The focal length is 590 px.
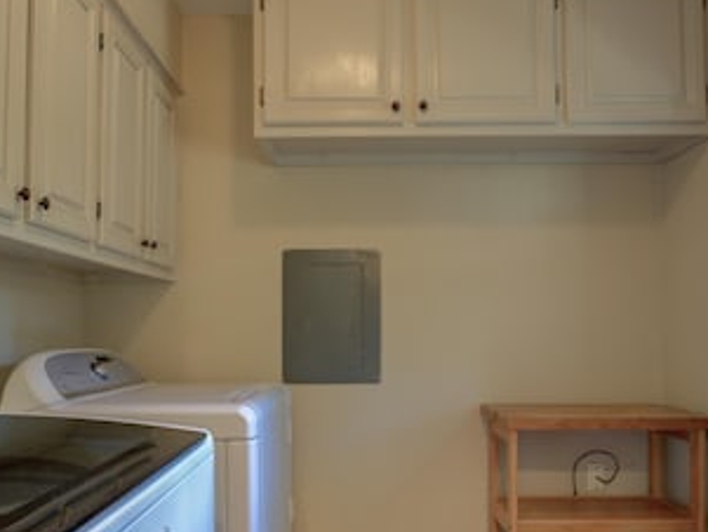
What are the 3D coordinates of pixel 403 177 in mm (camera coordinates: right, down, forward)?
(195, -333, 2413)

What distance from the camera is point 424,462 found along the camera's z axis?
2.28m

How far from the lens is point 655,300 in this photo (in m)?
2.36

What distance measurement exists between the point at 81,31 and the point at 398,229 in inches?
50.3

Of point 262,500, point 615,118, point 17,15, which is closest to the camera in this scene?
point 17,15

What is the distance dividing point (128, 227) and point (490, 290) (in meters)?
1.37

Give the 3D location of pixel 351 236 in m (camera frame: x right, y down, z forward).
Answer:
(-0.01, -0.10, 2.39)

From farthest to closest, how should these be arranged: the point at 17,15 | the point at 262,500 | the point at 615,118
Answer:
the point at 615,118 > the point at 262,500 > the point at 17,15

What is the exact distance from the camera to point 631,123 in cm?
208

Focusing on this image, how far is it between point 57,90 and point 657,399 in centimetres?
230

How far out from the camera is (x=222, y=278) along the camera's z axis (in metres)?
2.39

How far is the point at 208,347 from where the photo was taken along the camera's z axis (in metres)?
2.36

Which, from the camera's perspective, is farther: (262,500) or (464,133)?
(464,133)

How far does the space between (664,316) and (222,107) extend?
1.95m

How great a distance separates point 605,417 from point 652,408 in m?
0.33

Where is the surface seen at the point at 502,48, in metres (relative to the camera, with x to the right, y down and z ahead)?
(0.50, -0.72, 2.10)

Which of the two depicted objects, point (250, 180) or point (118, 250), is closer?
point (118, 250)

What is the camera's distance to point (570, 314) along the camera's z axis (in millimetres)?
2368

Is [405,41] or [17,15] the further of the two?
[405,41]

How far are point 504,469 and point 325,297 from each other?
957 mm

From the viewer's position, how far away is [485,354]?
235cm

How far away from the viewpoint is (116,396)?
5.67 feet

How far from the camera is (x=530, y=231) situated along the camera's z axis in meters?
2.40
